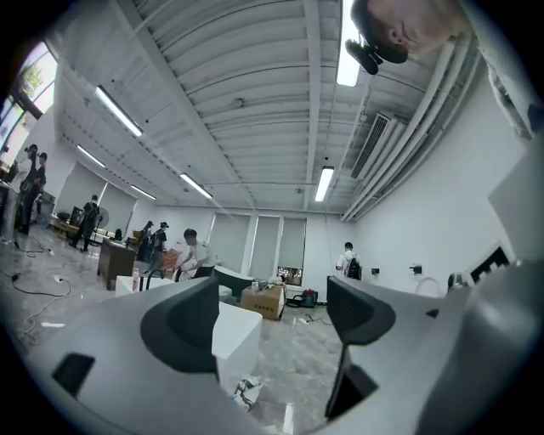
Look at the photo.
Where along the depth axis is the surface at (235, 274), counting from the camera?
A: 3.2 metres
B: 1.1 metres
C: 1.9 metres
Answer: A: 3.2 metres
Tell me how far it is between the surface at (235, 274) and the surface at (262, 237).
A: 2.4 metres
B: 1.4 metres
C: 0.8 metres
Answer: B: 1.4 metres
What's the range from the camera to the surface at (380, 282)?
A: 2.0 metres
B: 3.4 metres
Answer: A: 2.0 metres
Need depth of the surface at (364, 143) from the camera.
A: 2.8 metres
B: 1.6 metres
Answer: B: 1.6 metres
